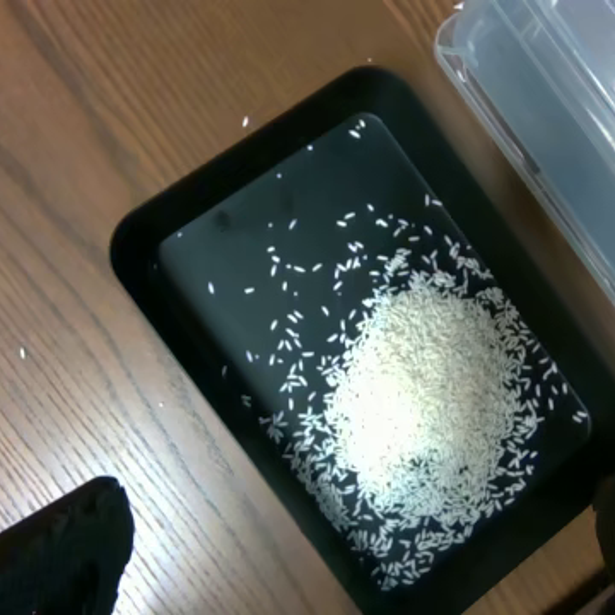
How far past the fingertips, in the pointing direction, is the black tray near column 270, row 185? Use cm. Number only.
25.6
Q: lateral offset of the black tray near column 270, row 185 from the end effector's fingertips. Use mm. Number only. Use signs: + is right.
-53
